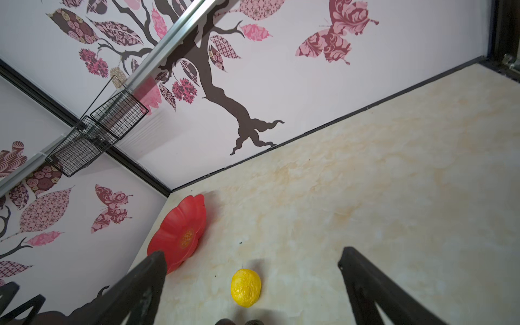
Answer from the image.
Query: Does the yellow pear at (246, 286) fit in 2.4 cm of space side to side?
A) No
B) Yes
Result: A
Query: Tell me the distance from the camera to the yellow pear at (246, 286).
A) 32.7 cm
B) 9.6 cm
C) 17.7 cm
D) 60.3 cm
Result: A
